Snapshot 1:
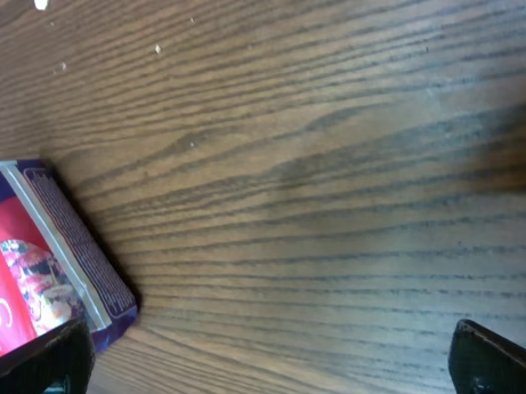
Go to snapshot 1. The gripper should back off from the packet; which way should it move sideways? right
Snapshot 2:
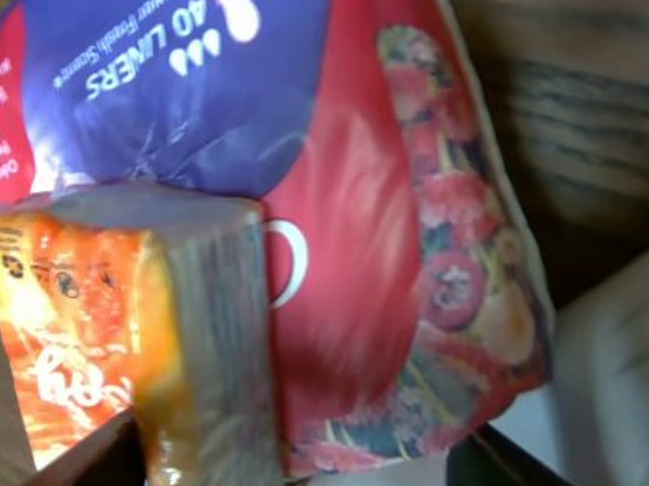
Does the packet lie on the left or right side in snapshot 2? left
